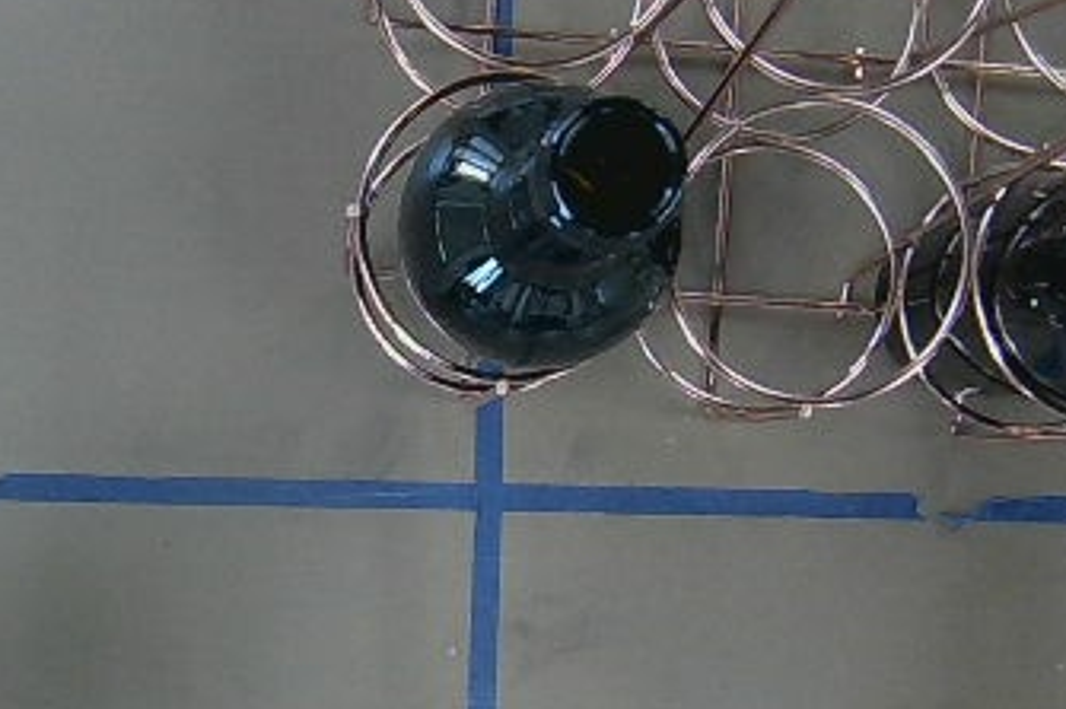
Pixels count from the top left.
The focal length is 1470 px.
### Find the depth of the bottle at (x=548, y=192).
around 27.3 centimetres

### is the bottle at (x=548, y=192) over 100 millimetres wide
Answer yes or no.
no

